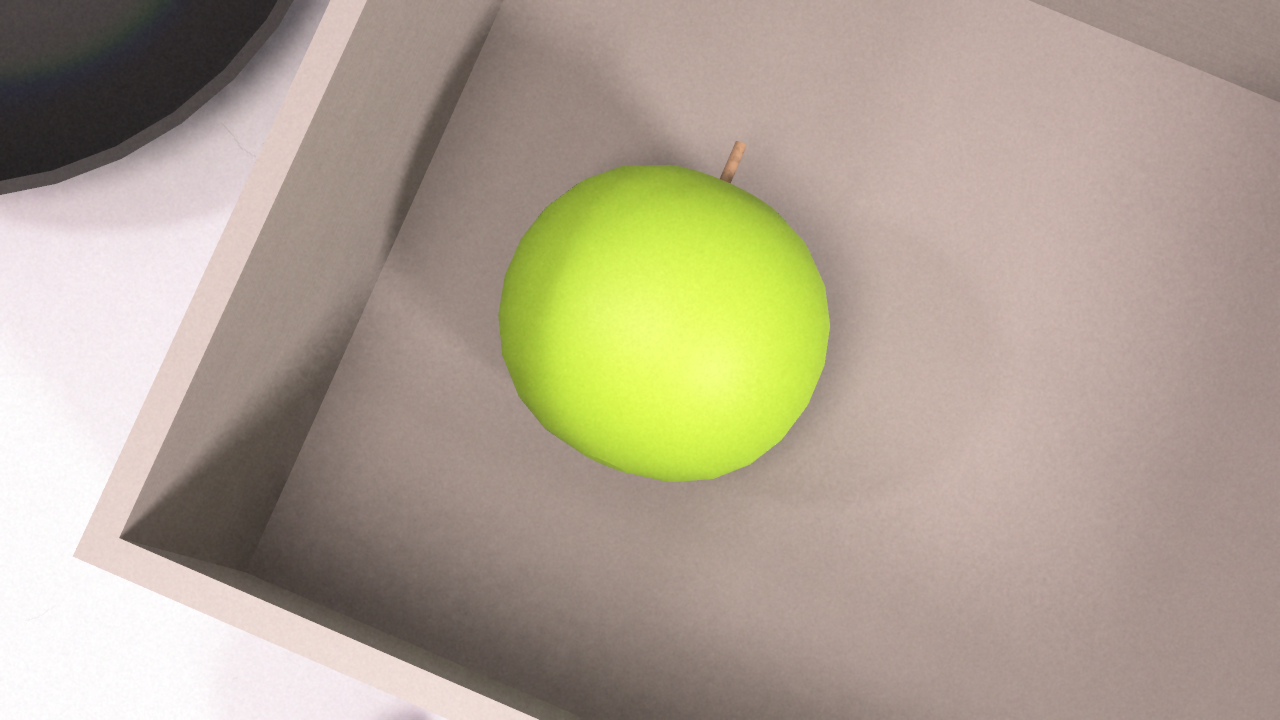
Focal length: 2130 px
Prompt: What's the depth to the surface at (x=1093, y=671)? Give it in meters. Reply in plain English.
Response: 0.465 m.

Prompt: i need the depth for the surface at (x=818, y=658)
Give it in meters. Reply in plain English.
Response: Looks like 0.465 m.

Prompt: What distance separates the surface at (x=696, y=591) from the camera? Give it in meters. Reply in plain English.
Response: It's about 0.467 m away.

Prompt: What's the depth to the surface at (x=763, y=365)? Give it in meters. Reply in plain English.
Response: The depth is 0.414 m.

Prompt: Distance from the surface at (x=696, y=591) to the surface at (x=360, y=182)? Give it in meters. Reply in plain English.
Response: 0.119 m or so.

